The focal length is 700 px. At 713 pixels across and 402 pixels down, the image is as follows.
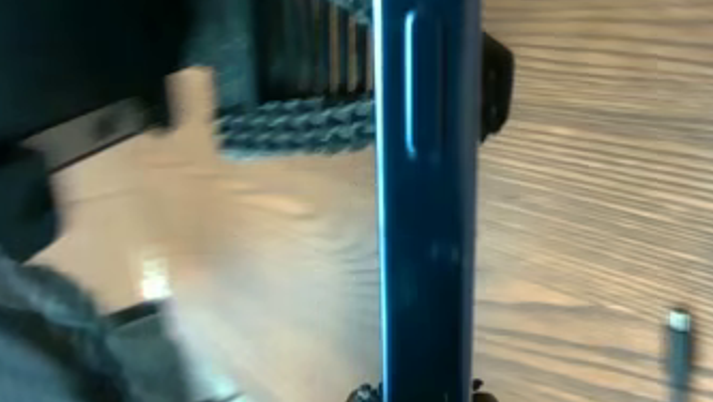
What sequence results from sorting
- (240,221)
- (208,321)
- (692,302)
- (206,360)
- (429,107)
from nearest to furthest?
(429,107) → (692,302) → (240,221) → (208,321) → (206,360)

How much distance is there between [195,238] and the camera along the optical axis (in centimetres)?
80.7

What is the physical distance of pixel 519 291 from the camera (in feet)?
1.154

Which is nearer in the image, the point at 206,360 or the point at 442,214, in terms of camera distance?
the point at 442,214

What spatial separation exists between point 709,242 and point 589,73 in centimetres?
8.2

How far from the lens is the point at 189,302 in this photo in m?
0.910

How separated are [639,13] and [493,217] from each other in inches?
5.33

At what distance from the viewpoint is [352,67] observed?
139mm

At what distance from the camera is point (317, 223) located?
1.744 feet

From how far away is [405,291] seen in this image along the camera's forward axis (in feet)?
0.203

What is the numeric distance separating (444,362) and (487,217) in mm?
300

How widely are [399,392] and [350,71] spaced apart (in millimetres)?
88

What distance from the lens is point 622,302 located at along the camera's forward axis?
29.4 cm

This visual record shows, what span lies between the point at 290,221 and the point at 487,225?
246 millimetres

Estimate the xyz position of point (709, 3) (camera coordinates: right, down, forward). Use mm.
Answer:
(121, -68, 222)

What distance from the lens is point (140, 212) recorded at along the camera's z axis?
0.991 meters

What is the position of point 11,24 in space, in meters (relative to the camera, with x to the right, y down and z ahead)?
(-0.062, -0.032, 0.134)

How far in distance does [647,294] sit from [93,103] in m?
0.226

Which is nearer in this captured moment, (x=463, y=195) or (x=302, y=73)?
(x=463, y=195)

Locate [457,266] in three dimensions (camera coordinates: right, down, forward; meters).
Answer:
(0.009, 0.006, 0.060)

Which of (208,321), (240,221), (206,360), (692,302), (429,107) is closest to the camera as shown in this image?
(429,107)

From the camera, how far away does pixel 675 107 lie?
245mm

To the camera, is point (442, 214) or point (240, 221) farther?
point (240, 221)
